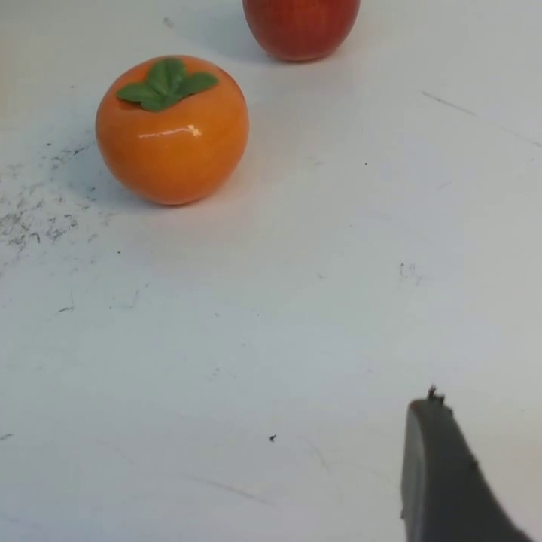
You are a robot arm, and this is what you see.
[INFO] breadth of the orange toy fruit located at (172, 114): 8.1 cm
